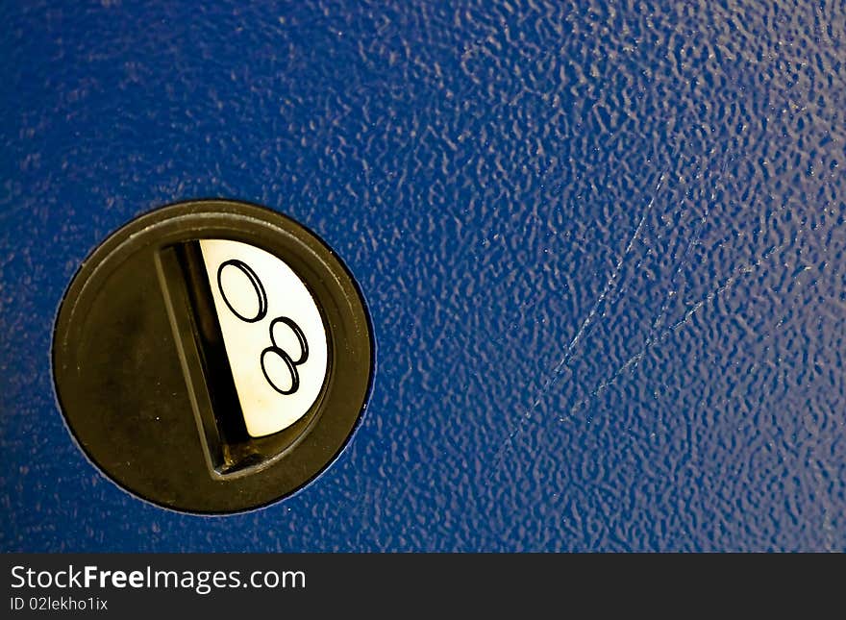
The real-world width of the black circular housing is close to 5.4 centimetres.
From the lens, the black circular housing is about 21.9 centimetres away.
